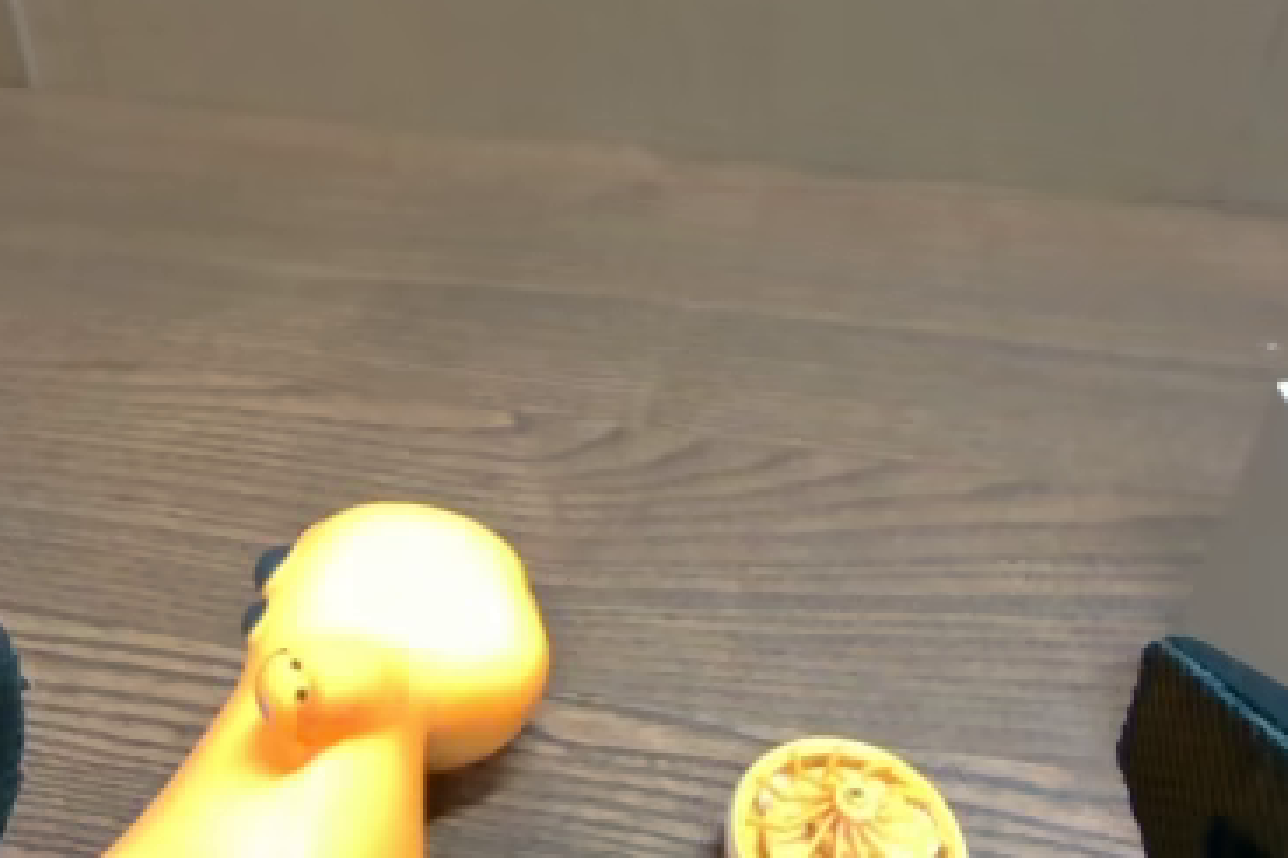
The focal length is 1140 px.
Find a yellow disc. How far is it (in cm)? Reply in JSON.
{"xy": [838, 824], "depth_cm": 24.6}
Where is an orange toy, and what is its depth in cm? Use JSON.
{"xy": [393, 667], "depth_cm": 23.2}
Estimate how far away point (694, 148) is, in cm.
61.5
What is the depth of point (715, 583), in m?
0.340
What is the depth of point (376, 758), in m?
0.217
